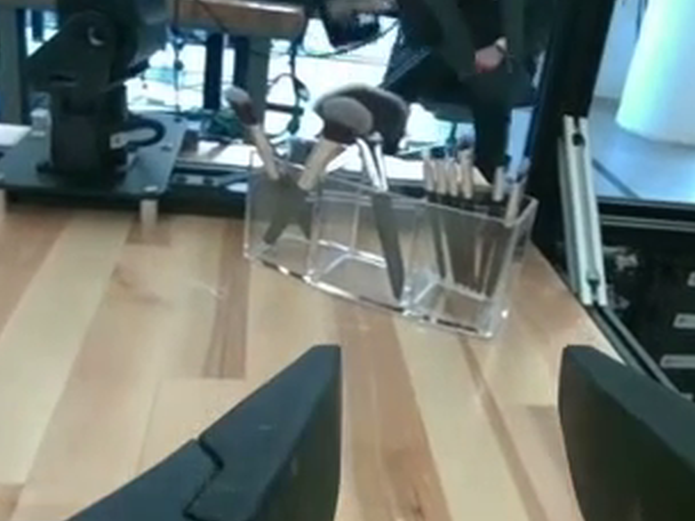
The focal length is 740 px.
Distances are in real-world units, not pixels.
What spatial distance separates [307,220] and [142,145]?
20.6 cm

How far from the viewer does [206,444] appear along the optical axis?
74 mm

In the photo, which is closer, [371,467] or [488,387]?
[371,467]

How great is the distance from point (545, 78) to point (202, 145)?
32.4 centimetres

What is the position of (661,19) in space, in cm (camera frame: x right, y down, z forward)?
(147.0, -112.8, 336.1)

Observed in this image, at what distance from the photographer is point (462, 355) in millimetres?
444

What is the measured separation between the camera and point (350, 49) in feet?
1.441

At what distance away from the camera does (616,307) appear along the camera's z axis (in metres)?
0.646

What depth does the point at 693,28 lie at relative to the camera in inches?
129.14

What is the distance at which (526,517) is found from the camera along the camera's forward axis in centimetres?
32.3

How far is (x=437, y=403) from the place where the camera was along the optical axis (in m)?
0.396

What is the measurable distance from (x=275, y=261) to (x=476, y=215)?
0.478 ft

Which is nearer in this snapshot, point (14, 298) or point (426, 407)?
point (426, 407)

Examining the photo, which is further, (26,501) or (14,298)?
(14,298)

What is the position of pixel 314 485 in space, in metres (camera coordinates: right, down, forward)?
(-0.004, 0.025, 0.083)

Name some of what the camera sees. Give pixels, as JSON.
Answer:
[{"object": "transparent organizer", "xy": [408, 282]}]

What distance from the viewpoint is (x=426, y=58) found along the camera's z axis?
41.2cm

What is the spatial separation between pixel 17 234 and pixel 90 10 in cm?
16.3
